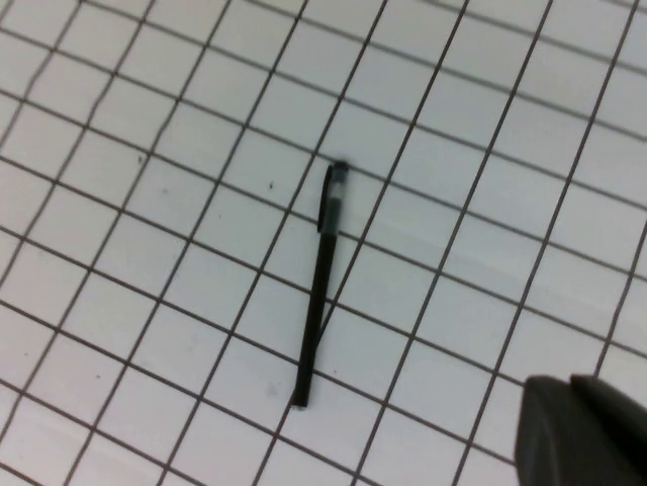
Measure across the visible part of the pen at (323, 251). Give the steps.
Real size: about 16.0 cm
Opposite edges: (300, 407), (338, 159)
Size in the image = sqrt((338 - 300)^2 + (407 - 159)^2) = 251 px
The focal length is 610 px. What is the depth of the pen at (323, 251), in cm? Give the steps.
Depth = focal length * real size / size in the image = 610 * 16.0 / 251 = 38.9 cm
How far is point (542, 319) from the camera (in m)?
0.37
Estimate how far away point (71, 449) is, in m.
0.37
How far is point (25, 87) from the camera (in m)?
0.44
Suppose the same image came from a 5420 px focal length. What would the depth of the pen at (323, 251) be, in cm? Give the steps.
Depth = focal length * real size / size in the image = 5420 * 16.0 / 251 = 345.5 cm
